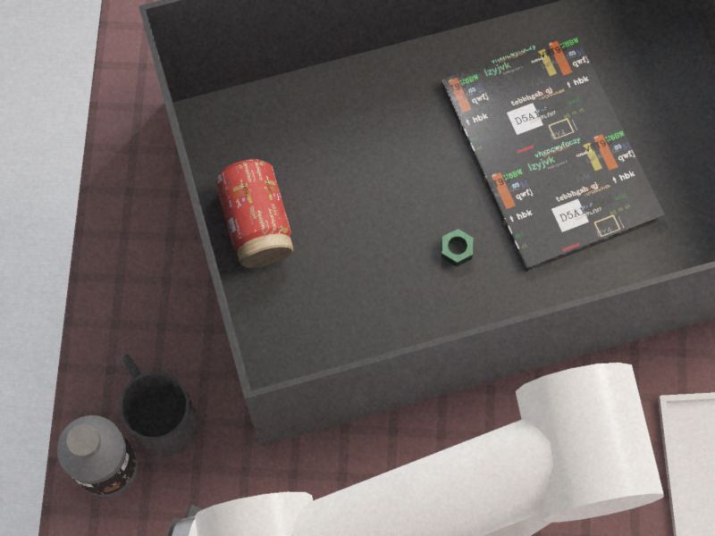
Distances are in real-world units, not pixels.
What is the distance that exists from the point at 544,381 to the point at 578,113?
0.67m

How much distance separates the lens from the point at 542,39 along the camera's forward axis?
1.66 metres

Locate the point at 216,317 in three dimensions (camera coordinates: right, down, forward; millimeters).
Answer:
(-147, 52, 1561)

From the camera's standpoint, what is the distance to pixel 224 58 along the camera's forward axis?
61.78 inches

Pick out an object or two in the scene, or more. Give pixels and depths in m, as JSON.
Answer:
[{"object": "book", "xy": [551, 150], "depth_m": 1.598}, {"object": "bottle", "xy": [97, 456], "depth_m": 1.400}]

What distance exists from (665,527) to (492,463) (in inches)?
21.94

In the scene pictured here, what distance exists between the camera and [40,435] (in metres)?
2.29

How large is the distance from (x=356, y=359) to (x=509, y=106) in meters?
0.33

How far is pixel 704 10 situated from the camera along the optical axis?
64.55 inches

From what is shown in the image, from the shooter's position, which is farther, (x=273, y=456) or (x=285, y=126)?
(x=285, y=126)

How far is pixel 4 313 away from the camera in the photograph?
2.35 metres

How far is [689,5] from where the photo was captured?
5.469 feet

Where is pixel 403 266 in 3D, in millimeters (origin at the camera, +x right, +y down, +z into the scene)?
(49, -1, 1574)

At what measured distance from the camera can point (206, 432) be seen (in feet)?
5.00

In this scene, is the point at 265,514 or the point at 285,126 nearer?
the point at 265,514

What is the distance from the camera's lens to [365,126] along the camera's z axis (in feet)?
5.33

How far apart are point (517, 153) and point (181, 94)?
1.212 ft

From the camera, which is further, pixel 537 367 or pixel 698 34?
pixel 698 34
